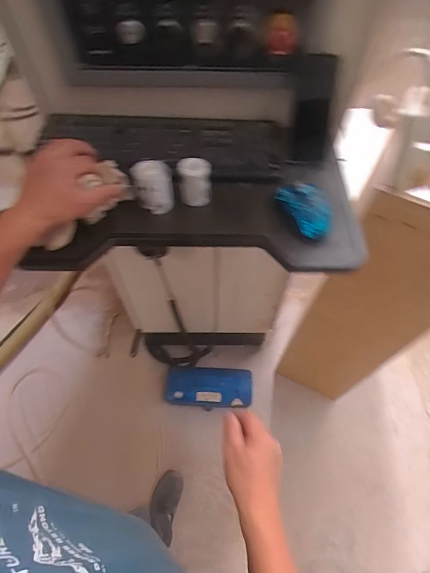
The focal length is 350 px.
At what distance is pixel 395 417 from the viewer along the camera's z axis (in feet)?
4.657

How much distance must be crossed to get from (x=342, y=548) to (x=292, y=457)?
0.347 m

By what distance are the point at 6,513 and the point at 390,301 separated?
2.682 feet

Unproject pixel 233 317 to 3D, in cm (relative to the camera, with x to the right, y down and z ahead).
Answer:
(7.1, 12.4, 134.3)

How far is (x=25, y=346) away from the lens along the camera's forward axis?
62.46 inches

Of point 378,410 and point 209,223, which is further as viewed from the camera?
point 378,410

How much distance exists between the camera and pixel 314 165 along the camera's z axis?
2.103 ft

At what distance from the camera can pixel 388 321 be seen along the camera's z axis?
880 millimetres

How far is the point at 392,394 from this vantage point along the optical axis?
147.1 cm

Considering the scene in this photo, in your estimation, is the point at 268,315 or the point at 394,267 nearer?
the point at 394,267

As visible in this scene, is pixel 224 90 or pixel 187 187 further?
pixel 224 90

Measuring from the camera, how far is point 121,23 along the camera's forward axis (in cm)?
54.3

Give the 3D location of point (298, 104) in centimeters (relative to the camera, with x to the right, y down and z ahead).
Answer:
(14.9, -31.9, 64.1)

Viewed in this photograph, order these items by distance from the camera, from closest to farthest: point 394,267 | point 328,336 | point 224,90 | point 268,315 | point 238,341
point 224,90 → point 394,267 → point 328,336 → point 268,315 → point 238,341

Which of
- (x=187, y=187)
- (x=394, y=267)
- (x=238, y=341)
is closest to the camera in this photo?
(x=187, y=187)

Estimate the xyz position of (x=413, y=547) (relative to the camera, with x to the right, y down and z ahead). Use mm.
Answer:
(704, 927, 1172)

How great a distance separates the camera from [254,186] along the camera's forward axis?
24.54 inches

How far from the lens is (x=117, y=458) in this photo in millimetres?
1370

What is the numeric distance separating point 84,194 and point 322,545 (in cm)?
142.0

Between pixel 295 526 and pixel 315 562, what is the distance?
4.83 inches

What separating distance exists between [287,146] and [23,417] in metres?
1.421

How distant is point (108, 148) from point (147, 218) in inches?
6.19

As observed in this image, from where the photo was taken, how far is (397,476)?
1.282m
